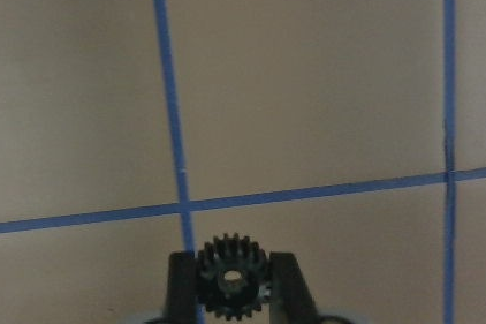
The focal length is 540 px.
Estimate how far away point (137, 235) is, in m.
0.489
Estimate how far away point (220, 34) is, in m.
0.447
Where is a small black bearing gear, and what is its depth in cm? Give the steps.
Location: (232, 263)
Edges: (233, 235), (233, 317)
Span in pixels = 317 - 235 = 82 px
True span: about 2.2 cm
Depth = focal length * true span / span in pixels = 540 * 2.2 / 82 = 14.5 cm
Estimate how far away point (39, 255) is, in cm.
49.0
